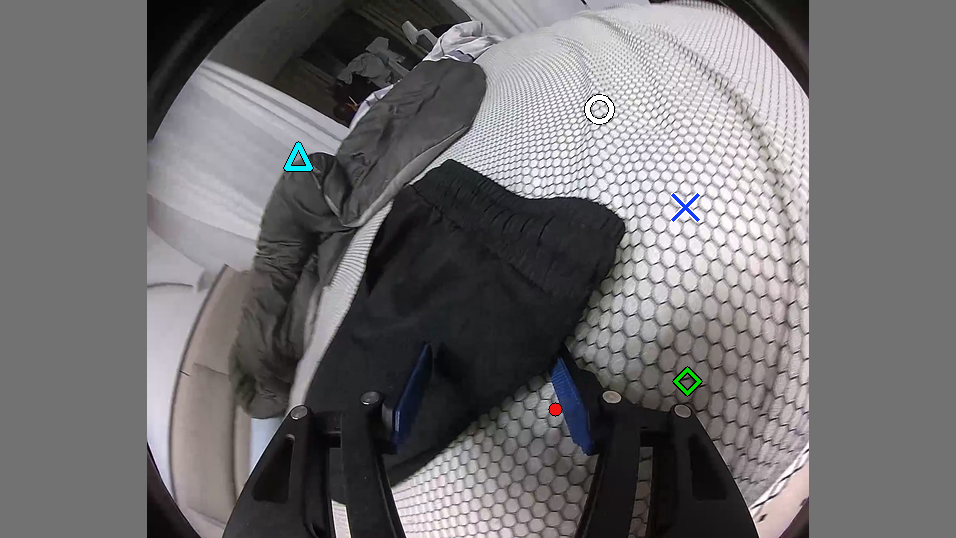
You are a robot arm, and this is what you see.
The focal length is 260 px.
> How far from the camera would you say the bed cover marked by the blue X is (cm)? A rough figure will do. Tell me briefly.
12 centimetres from the camera.
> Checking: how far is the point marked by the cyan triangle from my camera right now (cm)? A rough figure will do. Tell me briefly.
About 115 centimetres from the camera.
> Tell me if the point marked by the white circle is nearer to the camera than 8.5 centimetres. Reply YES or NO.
NO
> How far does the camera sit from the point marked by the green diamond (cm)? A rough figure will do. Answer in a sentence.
The depth is 9 centimetres.
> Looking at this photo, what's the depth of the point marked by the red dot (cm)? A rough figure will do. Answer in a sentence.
It's 12 centimetres away.
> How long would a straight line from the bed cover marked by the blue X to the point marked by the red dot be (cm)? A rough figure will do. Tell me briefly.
Close to 14 centimetres.
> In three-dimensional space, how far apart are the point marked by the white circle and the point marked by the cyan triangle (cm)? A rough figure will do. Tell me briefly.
About 176 centimetres.
